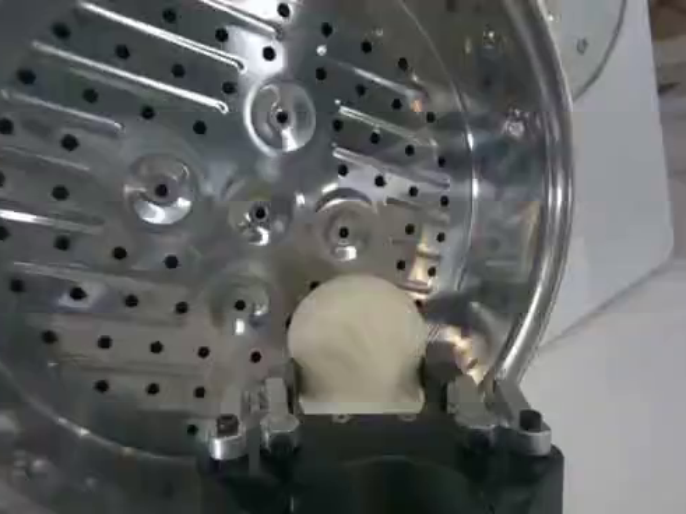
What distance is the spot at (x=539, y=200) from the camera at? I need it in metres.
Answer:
0.243m.
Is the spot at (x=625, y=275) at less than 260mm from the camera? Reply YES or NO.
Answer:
NO.
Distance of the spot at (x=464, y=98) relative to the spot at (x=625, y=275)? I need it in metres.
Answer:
0.464m.
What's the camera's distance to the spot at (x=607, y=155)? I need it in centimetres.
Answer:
55.9cm.
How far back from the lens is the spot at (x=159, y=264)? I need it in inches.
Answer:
8.9in.
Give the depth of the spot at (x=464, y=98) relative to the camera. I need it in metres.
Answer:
0.276m.
